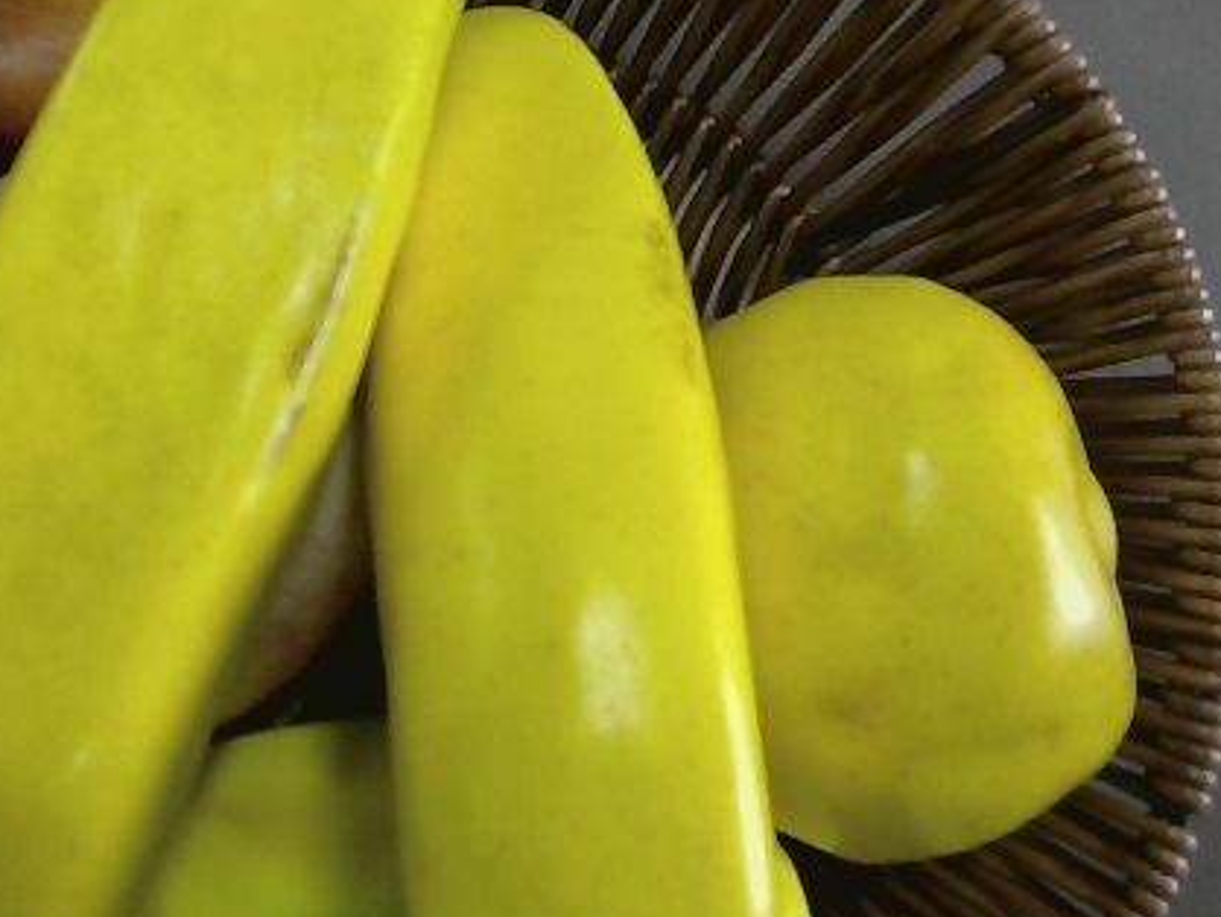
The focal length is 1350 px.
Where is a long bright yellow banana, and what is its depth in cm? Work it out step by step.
Position in the image: (550, 495)
Edge pixels: (374, 541), (729, 490)
Size in pixels = √((729 - 374)² + (541 - 490)²) = 359 px
Physical size ≈ 3.7 cm
Distance = focal length · physical size / size in pixels = 1350 · 3.7 / 359 = 13.9 cm
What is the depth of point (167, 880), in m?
0.15
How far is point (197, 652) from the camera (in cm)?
12.4
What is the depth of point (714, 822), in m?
0.12
